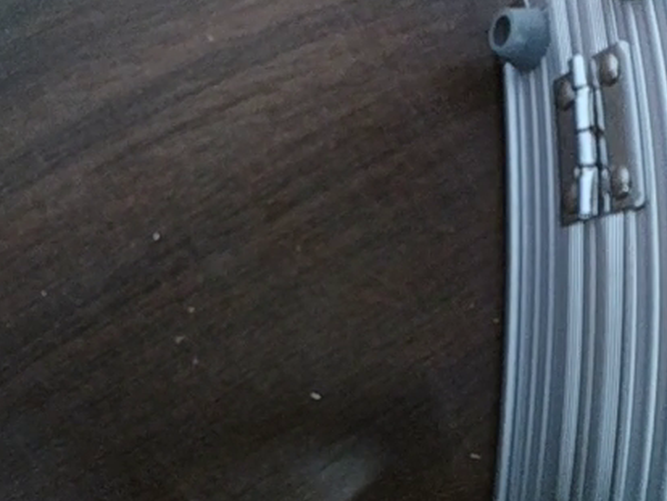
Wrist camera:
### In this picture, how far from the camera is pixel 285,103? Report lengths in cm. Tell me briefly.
In this image, the depth of pixel 285,103 is roughly 11.2 cm.

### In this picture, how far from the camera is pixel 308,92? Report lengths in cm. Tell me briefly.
In this image, the depth of pixel 308,92 is roughly 11.3 cm.

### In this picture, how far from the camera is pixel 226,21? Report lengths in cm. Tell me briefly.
In this image, the depth of pixel 226,21 is roughly 11.0 cm.

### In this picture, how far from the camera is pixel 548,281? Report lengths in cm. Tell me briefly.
In this image, the depth of pixel 548,281 is roughly 10.5 cm.

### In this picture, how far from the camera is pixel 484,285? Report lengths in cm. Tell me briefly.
In this image, the depth of pixel 484,285 is roughly 11.9 cm.

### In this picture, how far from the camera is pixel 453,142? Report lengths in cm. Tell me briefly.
In this image, the depth of pixel 453,142 is roughly 12.1 cm.

